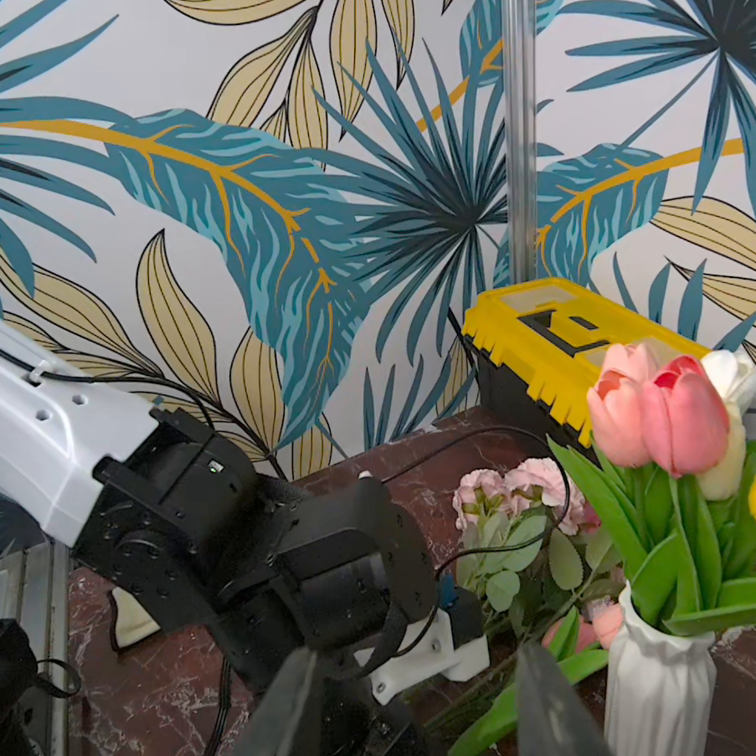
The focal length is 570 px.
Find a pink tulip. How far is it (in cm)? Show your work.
Position in the image: (682, 414)
Opposite edges: (655, 377), (711, 468)
Apparent size = √((711 − 655)² + (468 − 377)²) = 107 px
Physical size ≈ 4.4 cm
Distance from the camera = focal length × physical size / apparent size = 570 × 4.4 / 107 = 23.4 cm
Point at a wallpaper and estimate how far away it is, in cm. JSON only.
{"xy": [727, 139], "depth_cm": 61.4}
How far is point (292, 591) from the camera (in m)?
0.280
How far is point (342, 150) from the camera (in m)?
0.748
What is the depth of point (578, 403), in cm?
58.4
